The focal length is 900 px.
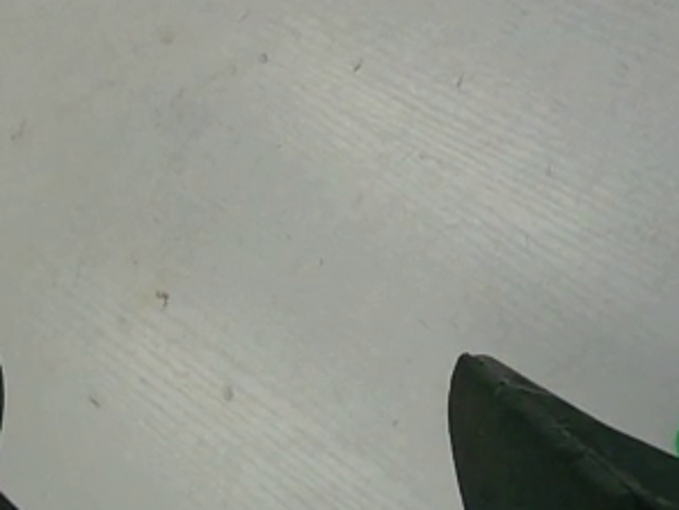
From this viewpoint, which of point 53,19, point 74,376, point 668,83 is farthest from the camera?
point 53,19

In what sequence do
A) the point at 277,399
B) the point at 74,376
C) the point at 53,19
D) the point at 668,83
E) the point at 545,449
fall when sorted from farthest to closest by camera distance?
the point at 53,19, the point at 74,376, the point at 277,399, the point at 668,83, the point at 545,449

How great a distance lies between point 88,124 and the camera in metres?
0.368

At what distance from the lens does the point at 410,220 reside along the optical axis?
326mm

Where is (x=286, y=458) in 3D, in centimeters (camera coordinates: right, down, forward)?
(-2.0, 7.4, 32.6)

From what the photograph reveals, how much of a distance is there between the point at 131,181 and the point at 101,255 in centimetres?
3.2

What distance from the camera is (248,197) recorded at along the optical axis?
0.344 metres

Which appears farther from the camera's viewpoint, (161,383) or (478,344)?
(161,383)

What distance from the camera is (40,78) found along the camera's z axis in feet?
1.241

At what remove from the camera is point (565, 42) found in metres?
0.320

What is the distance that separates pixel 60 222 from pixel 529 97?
0.627 feet

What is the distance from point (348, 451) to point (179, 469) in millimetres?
67

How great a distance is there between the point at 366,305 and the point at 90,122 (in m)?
0.142

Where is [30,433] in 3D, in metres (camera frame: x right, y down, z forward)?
(-0.126, 0.073, 0.356)

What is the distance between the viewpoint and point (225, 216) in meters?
0.346

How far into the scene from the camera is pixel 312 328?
330mm

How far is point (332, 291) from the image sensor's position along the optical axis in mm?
330

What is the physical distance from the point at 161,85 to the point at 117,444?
0.475 feet

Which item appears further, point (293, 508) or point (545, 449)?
point (293, 508)

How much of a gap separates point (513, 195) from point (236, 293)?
4.20 inches

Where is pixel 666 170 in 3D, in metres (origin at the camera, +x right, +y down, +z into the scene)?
(0.106, -0.028, 0.306)

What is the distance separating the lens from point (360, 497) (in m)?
0.317
